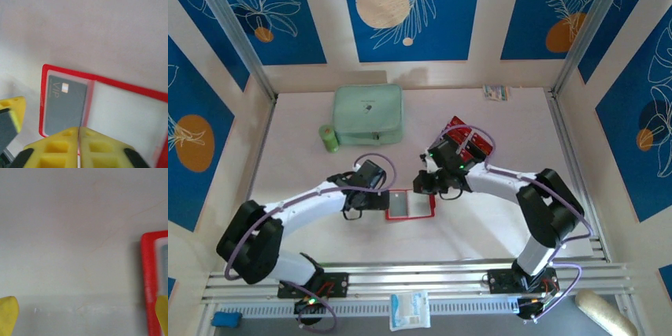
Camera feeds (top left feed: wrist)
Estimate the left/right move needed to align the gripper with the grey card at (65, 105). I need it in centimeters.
Left by 1.6 cm.
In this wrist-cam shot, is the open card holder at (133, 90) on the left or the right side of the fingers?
Right.
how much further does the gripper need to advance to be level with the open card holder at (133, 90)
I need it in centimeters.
4.1 cm.
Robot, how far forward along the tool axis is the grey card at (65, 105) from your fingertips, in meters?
0.071 m.
